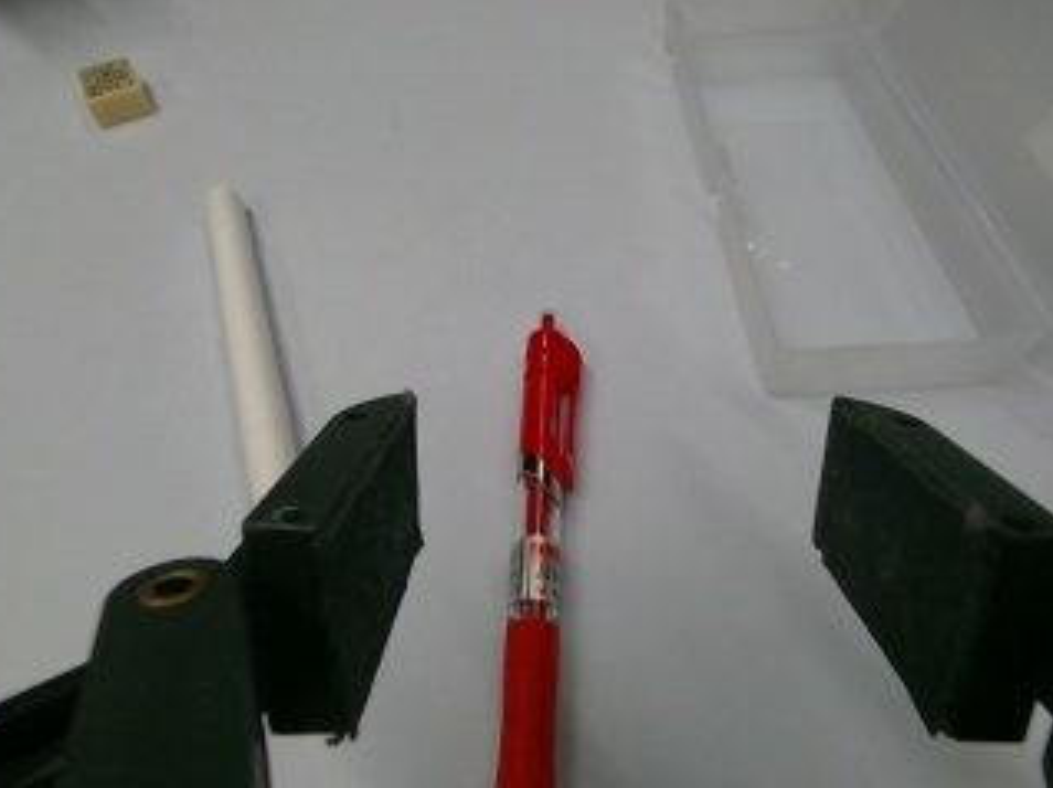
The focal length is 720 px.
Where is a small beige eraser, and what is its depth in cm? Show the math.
Location: (117, 94)
Edge pixels: (86, 101), (140, 83)
Span in pixels = √((140 - 86)² + (101 - 83)²) = 57 px
Real span ≈ 2.3 cm
Distance from the camera = focal length · real span / span in pixels = 720 · 2.3 / 57 = 29.1 cm
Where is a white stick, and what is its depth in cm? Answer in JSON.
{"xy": [263, 418], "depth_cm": 19.6}
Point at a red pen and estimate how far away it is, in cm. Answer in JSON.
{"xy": [551, 352], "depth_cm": 20.4}
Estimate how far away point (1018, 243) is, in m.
0.221
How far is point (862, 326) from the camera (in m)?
0.216
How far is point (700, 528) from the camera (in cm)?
17.8
